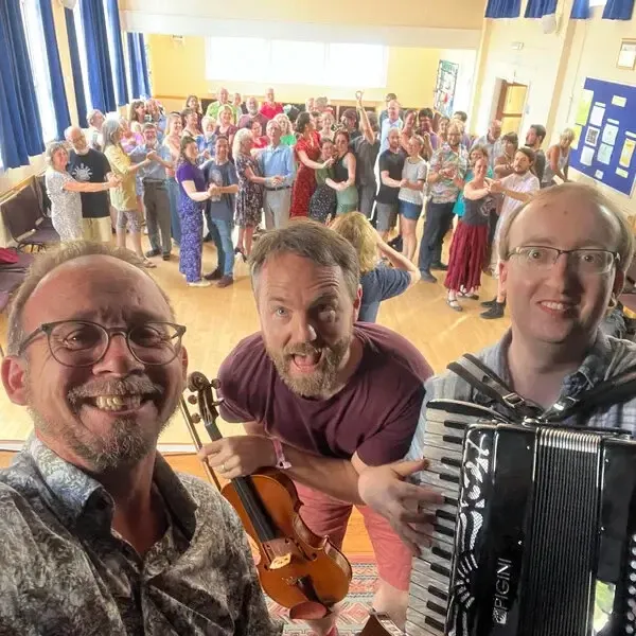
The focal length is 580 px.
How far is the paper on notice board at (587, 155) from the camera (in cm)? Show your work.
Edges: (589, 147), (584, 164)
Real size ≈ 21.3 cm
Size in pixels = √((589 − 584)² + (164 − 147)²) = 18 px
Depth = focal length × real size / size in pixels = 580 × 21.3 / 18 = 686.3 cm
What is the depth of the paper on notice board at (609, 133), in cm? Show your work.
Edges: (612, 124), (607, 143)
Real size ≈ 21.8 cm
Size in pixels = √((612 − 607)² + (143 − 124)²) = 20 px
Depth = focal length × real size / size in pixels = 580 × 21.8 / 20 = 632.2 cm
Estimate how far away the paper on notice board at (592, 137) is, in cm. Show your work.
Edges: (594, 127), (589, 145)
Real size ≈ 22.4 cm
Size in pixels = √((594 − 589)² + (145 − 127)²) = 19 px
Depth = focal length × real size / size in pixels = 580 × 22.4 / 19 = 683.8 cm
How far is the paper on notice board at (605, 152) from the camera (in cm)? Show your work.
Edges: (607, 144), (602, 163)
Real size ≈ 22.0 cm
Size in pixels = √((607 − 602)² + (163 − 144)²) = 20 px
Depth = focal length × real size / size in pixels = 580 × 22.0 / 20 = 638.0 cm
